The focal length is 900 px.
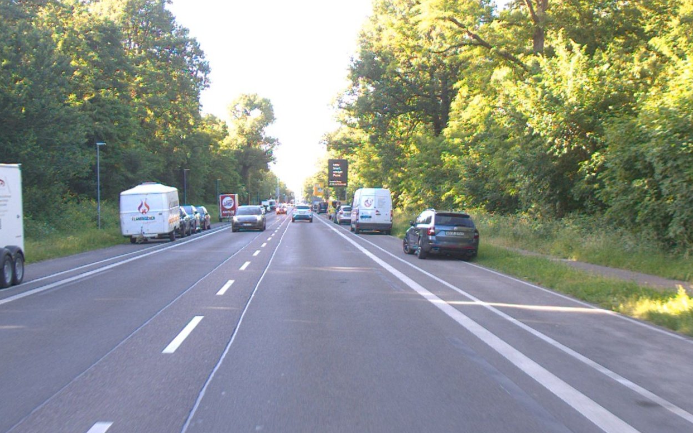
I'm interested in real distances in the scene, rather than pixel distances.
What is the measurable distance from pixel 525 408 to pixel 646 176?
20.7 m

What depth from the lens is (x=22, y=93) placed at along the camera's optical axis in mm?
36822

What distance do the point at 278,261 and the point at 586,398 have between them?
55.5 feet

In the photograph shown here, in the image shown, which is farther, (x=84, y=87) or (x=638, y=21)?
(x=84, y=87)

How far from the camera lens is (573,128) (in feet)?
109

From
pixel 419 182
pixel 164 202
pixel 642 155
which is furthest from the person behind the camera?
pixel 419 182

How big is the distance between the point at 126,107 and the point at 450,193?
92.6 feet

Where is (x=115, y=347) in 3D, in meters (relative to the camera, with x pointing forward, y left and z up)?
(9.61, 2.47, -1.33)

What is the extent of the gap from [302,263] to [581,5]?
82.4 feet

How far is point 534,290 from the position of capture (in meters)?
16.9

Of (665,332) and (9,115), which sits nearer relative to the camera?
(665,332)

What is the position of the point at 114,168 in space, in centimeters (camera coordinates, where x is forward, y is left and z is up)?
(7364, 1909, 375)

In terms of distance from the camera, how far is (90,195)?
225 feet

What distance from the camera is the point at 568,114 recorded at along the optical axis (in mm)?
31645

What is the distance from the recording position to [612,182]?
2747 cm

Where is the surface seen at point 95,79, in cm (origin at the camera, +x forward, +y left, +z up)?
(7368, 2066, 1074)

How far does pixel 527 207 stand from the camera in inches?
1667

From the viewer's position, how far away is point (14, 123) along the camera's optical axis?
39757mm

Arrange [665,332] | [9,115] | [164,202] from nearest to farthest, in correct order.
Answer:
[665,332] → [9,115] → [164,202]

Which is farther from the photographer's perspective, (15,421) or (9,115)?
(9,115)

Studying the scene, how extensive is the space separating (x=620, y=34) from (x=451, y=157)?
1925 centimetres

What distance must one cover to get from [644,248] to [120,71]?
58295 millimetres

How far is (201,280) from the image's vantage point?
709 inches
